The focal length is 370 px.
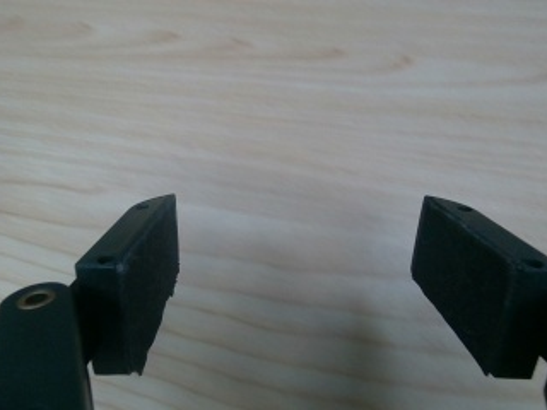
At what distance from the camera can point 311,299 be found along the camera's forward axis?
0.127 meters

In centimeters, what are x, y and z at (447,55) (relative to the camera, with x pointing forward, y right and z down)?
(18.0, 8.3, -7.2)

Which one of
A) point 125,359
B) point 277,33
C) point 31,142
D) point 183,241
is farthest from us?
point 277,33

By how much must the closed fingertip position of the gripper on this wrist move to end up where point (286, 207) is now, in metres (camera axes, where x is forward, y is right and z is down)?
(0.031, 0.000, -0.005)

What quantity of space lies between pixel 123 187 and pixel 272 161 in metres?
0.061

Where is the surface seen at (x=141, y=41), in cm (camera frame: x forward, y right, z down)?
(18.9, -6.9, -8.5)

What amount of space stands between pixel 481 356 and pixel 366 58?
145mm

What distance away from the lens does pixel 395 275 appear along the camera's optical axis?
131 millimetres

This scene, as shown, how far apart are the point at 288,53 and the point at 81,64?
4.09 inches

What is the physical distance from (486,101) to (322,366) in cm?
13.4

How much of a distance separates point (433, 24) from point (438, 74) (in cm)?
3.6

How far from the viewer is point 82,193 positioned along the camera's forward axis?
14.7cm

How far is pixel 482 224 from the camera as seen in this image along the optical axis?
0.271 feet

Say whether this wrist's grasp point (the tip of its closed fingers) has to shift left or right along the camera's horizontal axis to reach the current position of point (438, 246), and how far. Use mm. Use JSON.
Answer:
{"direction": "right", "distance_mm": 35}

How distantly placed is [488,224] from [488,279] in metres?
0.014

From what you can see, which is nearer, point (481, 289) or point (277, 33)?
point (481, 289)

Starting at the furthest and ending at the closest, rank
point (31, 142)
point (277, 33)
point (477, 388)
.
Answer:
point (277, 33) → point (31, 142) → point (477, 388)

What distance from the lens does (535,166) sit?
0.494 feet

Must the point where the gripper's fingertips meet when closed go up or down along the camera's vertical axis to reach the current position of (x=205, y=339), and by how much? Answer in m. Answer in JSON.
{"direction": "down", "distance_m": 0.038}

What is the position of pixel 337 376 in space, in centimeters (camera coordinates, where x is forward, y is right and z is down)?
(11.6, 2.0, 5.3)

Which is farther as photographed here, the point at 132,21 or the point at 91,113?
the point at 132,21

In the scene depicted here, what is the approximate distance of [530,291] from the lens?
6.9 centimetres

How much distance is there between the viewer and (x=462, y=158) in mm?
153

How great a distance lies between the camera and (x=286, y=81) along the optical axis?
17.4 centimetres

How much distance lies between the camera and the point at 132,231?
0.254ft

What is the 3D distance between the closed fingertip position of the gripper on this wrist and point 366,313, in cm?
4.2

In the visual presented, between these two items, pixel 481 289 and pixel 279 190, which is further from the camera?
pixel 279 190
